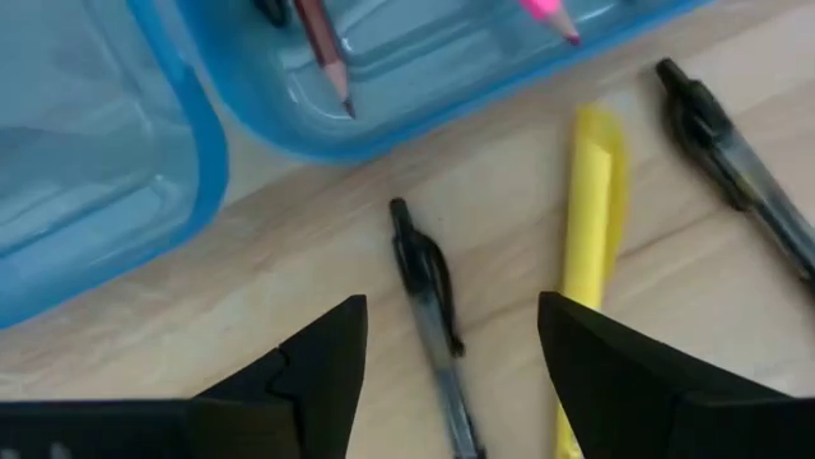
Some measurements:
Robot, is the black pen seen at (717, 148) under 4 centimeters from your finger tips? no
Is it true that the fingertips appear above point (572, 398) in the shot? yes
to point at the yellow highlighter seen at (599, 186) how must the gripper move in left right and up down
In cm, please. right by 4.4 centimeters, up by 2.8 centimeters
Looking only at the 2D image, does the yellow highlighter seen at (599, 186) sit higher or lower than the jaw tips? higher
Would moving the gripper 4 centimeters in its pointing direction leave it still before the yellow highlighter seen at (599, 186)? no
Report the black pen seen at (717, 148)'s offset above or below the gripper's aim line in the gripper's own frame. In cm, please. up by 3.8 centimeters
